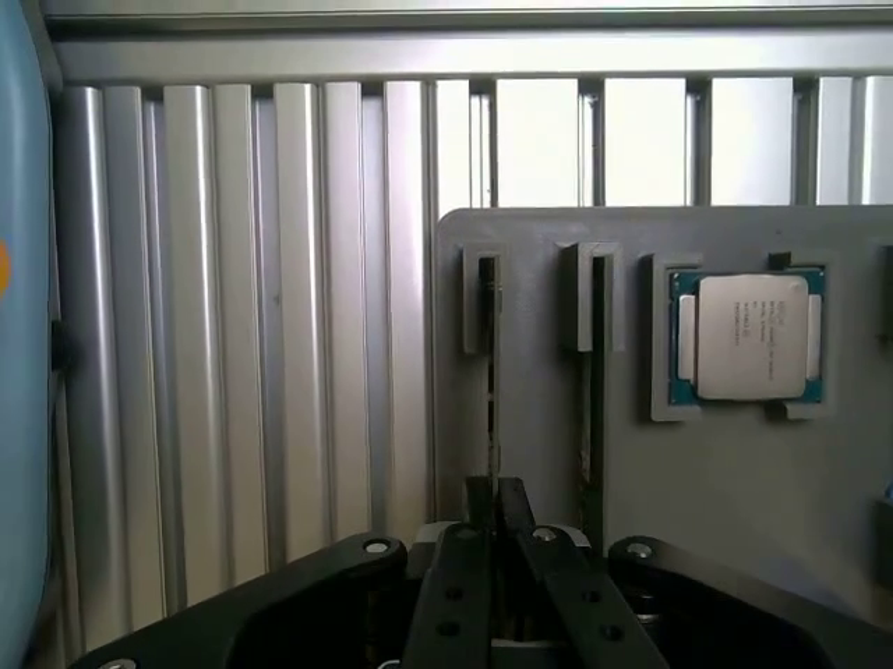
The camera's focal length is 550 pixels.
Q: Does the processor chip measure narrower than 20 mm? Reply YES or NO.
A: NO
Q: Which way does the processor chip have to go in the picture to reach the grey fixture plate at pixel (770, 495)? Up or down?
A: Down
